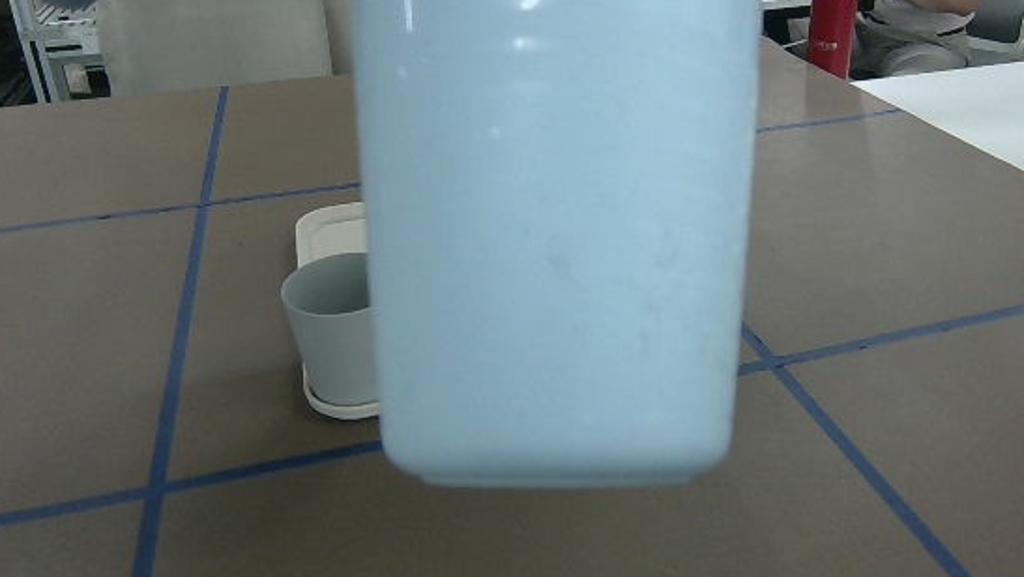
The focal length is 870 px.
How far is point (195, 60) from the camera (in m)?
1.730
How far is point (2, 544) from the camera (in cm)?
46.9
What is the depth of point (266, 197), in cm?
86.9
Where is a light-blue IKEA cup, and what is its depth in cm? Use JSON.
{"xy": [556, 64], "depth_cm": 13.4}
